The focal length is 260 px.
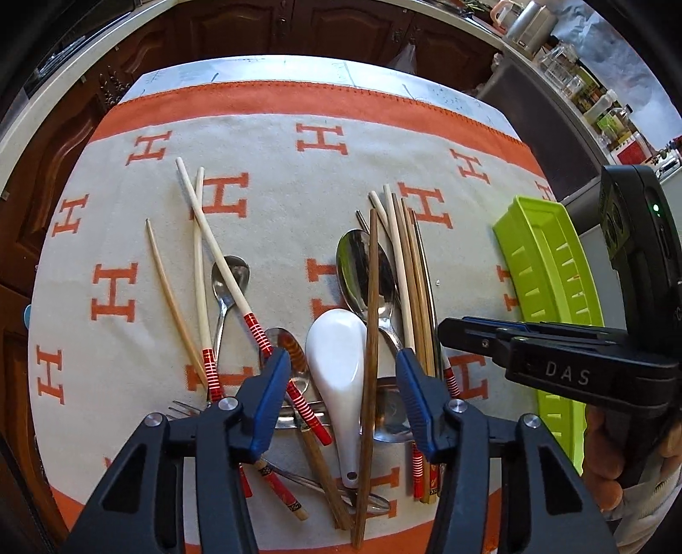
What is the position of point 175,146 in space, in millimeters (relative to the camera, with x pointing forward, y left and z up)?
(187, 156, 137)

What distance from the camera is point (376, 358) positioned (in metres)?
0.149

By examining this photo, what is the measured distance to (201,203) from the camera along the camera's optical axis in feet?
0.572

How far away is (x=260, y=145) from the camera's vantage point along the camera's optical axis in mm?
204

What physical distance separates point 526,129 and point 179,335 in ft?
3.249

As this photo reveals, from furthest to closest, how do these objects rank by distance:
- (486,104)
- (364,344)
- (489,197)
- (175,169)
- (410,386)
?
(486,104)
(489,197)
(175,169)
(364,344)
(410,386)

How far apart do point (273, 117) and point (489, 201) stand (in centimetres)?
24.8

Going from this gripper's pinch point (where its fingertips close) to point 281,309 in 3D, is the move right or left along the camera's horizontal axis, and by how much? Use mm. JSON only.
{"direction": "left", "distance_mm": 38}

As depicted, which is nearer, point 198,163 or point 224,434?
point 224,434

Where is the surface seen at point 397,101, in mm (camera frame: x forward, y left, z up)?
(269, -74, 243)

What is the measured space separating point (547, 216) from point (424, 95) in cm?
25.0

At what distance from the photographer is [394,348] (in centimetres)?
17.4

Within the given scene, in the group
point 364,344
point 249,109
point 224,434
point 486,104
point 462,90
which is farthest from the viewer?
point 462,90

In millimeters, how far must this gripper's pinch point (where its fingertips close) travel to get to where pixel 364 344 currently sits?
33

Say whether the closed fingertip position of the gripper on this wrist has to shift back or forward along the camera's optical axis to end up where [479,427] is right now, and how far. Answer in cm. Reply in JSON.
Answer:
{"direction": "back", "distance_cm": 6.9}

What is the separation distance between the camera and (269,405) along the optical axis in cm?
8.2

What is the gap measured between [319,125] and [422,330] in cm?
21.4

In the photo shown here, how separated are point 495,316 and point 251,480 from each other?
232 millimetres

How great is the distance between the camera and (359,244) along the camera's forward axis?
0.541ft

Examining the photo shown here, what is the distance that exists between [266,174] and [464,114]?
0.340 metres

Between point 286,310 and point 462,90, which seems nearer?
point 286,310

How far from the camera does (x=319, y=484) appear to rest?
13.6cm

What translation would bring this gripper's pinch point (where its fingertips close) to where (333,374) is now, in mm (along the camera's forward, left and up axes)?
(15, 3, -14)

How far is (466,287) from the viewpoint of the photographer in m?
0.205

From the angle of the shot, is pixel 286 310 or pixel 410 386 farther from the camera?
pixel 286 310

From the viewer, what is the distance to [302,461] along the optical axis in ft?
0.463

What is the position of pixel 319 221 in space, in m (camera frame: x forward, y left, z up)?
(0.193, 0.015, 0.051)
